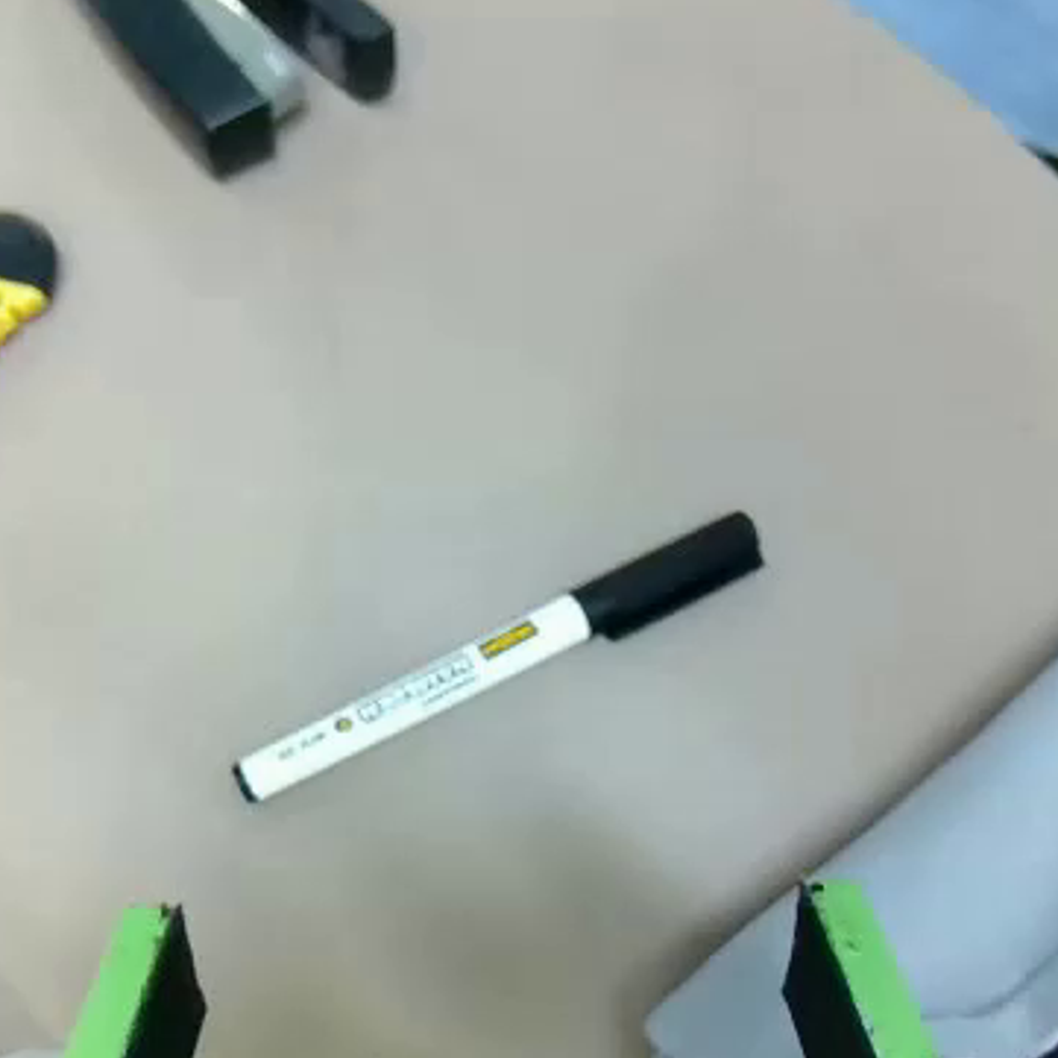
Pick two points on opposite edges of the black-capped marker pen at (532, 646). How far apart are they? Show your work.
Physical span ≈ 13.6 cm
Endpoints: (245, 790), (753, 536)
Span in the image = √((753 − 245)² + (790 − 536)²) = 568 px
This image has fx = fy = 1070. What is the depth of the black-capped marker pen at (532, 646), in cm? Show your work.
Distance from the camera = focal length × physical span / span in the image = 1070 × 13.6 / 568 = 25.6 cm
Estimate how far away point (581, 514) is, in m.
0.260
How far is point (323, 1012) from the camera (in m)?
0.241
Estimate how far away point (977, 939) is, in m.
0.205
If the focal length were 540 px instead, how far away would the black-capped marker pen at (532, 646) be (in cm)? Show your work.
Distance from the camera = focal length × physical span / span in the image = 540 × 13.6 / 568 = 12.9 cm
